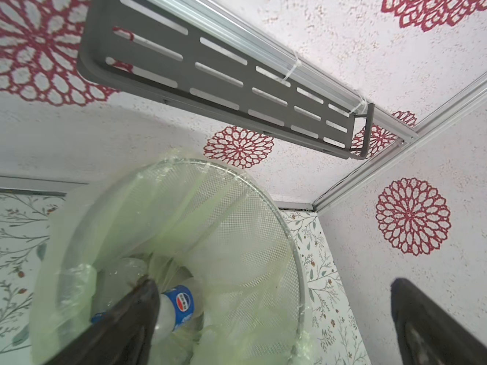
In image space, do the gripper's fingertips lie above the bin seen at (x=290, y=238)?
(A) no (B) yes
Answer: A
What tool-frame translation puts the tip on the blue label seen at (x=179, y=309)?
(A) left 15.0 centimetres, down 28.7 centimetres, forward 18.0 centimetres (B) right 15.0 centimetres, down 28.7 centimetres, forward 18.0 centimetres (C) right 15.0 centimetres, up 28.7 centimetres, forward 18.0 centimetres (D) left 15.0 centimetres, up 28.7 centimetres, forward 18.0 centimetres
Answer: A
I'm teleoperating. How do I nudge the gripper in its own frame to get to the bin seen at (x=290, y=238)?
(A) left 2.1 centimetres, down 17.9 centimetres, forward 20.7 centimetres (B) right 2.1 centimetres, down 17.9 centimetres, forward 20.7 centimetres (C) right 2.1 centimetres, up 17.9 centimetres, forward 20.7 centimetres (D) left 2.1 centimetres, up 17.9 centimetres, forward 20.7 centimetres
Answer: B
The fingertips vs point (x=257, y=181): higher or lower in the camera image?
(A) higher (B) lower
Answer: B
